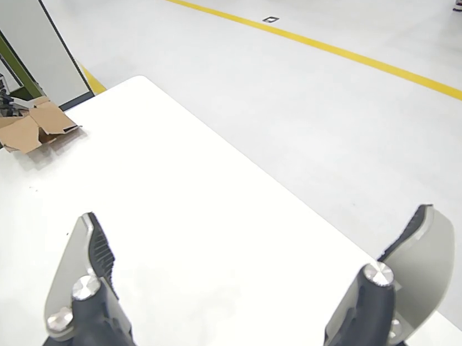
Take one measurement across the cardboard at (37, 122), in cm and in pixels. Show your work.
Physical size ≈ 13.7 cm
Edge pixels: (0, 141), (62, 111)
Apparent size = sqrt((62 - 0)^2 + (141 - 111)^2) = 69 px
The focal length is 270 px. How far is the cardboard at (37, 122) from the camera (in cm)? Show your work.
Depth = focal length * physical size / apparent size = 270 * 13.7 / 69 = 53.6 cm
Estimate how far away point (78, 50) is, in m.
2.362
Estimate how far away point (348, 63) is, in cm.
181.0
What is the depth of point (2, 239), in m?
0.434
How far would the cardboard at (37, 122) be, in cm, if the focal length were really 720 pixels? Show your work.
Depth = focal length * physical size / apparent size = 720 * 13.7 / 69 = 143.0 cm
